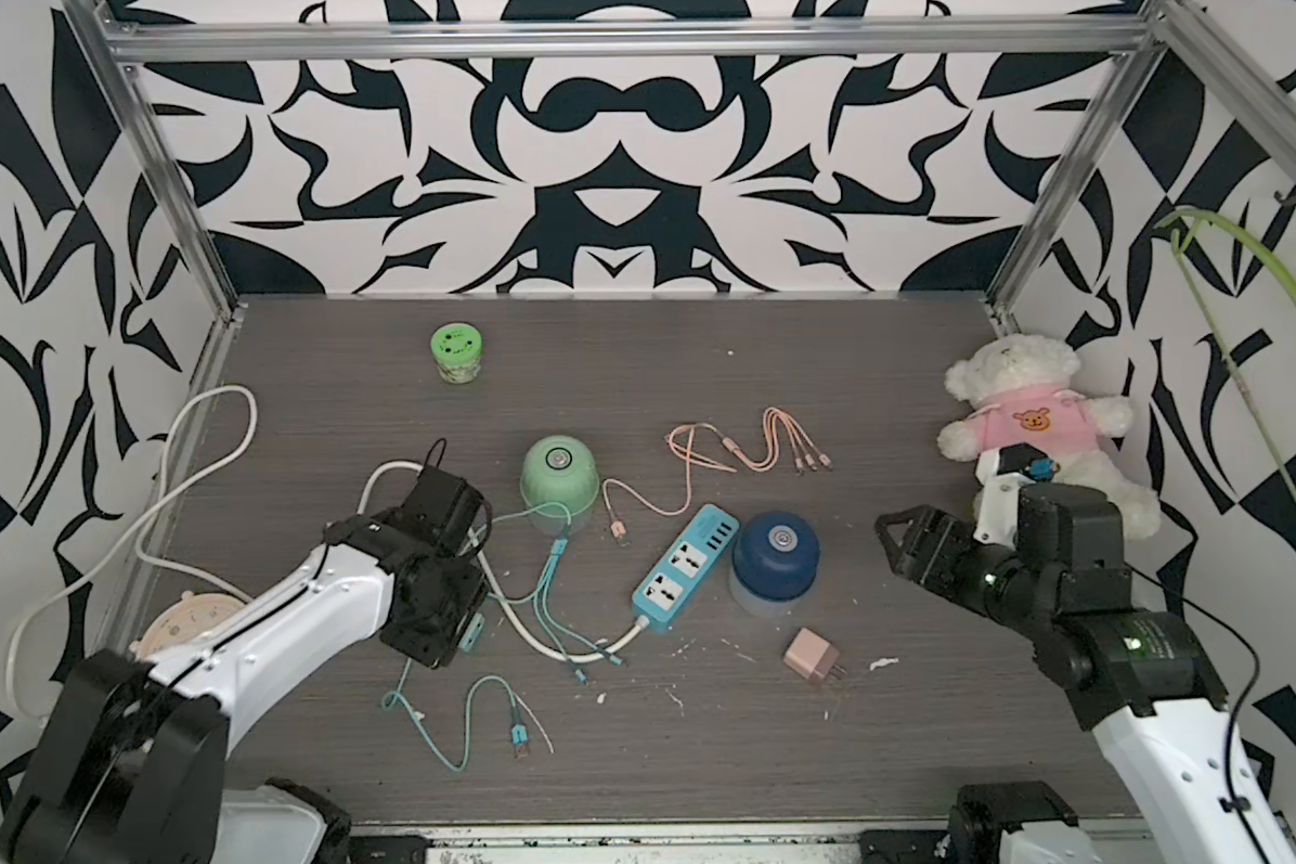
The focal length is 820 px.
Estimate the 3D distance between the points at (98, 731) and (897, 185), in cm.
108.2
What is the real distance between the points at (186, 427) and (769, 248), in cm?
86.1
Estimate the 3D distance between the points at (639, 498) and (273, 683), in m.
0.57
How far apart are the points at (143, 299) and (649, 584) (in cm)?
73.3
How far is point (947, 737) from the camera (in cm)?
86.2
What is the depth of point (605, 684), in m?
0.87
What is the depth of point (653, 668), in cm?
88.0
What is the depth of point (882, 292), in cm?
127.1
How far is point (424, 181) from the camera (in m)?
1.11
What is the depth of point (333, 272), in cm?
122.4
